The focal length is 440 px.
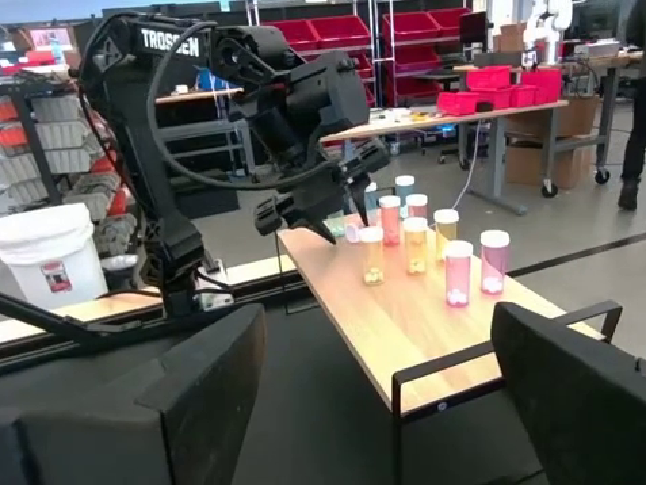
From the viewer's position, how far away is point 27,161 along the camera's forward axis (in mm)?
2308

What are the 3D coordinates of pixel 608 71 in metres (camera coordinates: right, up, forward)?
(2.109, 1.265, 3.143)

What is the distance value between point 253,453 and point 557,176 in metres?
3.616

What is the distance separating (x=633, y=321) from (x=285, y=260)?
181.6cm

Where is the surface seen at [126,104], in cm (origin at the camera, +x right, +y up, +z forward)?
(-26.0, 18.2, 58.5)

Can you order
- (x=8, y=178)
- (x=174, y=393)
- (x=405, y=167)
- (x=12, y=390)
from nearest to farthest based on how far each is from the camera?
(x=174, y=393) → (x=12, y=390) → (x=8, y=178) → (x=405, y=167)

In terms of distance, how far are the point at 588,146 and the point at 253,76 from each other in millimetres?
3714

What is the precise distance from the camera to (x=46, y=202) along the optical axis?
7.913ft

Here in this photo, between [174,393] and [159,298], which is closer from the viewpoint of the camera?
[174,393]

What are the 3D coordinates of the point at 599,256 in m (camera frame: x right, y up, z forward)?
(1.594, -0.082, 2.461)

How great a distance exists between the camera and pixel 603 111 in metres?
3.267

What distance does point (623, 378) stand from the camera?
0.212 ft

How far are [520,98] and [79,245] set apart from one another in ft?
8.998

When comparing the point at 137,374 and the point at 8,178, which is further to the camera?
the point at 8,178

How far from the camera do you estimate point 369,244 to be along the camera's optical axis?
1.522ft

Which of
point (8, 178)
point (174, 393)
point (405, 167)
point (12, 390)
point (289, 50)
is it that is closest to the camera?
point (174, 393)

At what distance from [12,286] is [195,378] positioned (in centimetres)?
332.8

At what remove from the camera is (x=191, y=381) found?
66 mm

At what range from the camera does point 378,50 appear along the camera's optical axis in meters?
4.452

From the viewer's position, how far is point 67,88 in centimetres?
240.0

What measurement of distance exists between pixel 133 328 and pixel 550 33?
3.312 m

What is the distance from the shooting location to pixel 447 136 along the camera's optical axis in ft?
15.381

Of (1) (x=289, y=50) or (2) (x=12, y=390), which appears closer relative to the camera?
(1) (x=289, y=50)
